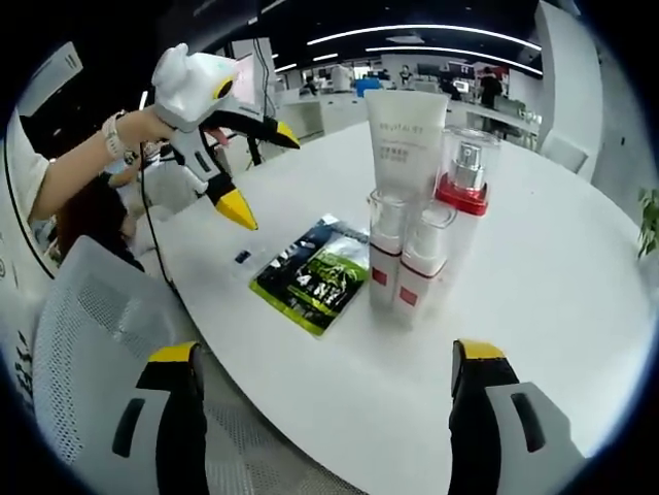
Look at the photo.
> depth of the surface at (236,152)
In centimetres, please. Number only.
186.6
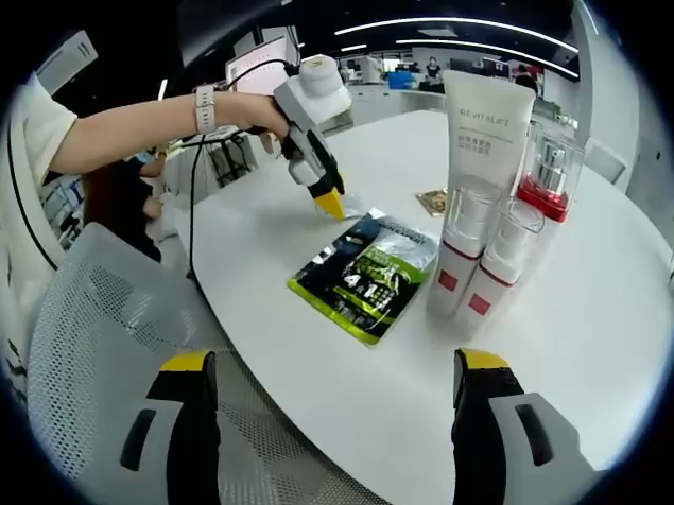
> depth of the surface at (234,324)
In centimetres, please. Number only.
20.8
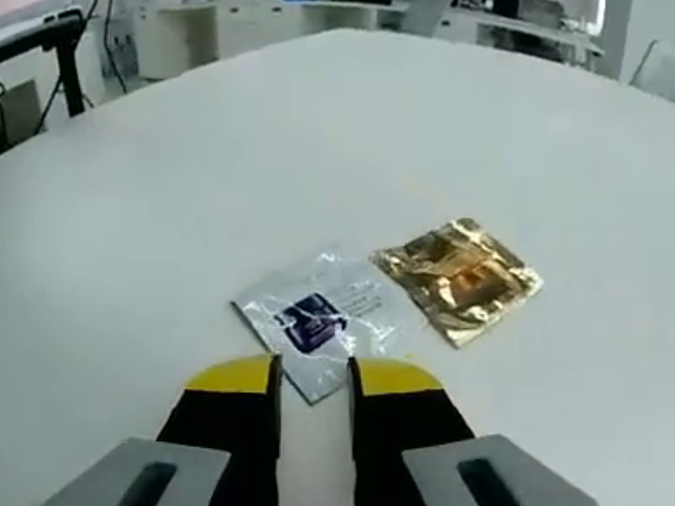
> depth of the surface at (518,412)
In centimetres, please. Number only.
11.7
